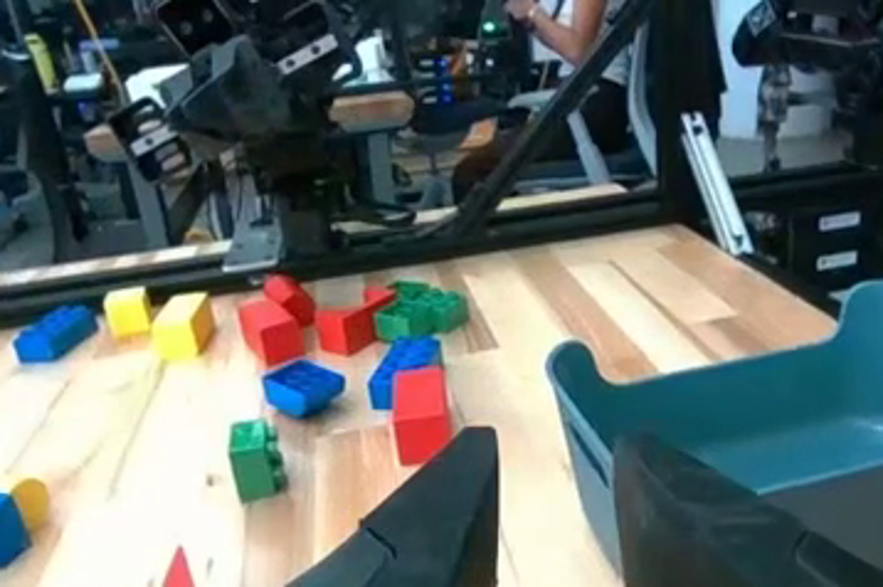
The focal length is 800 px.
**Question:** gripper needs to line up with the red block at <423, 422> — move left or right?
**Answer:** Left

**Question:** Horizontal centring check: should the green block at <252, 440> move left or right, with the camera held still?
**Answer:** Right

